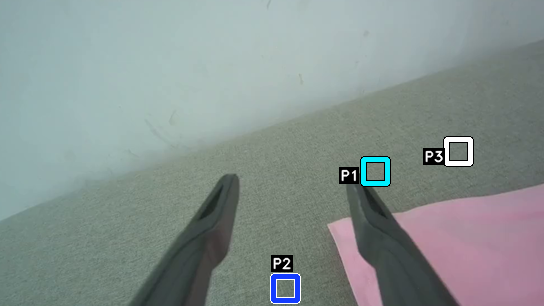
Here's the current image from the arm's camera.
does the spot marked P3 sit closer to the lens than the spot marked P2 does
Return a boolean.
False
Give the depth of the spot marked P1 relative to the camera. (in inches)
10.4
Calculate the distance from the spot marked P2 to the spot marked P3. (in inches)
8.2
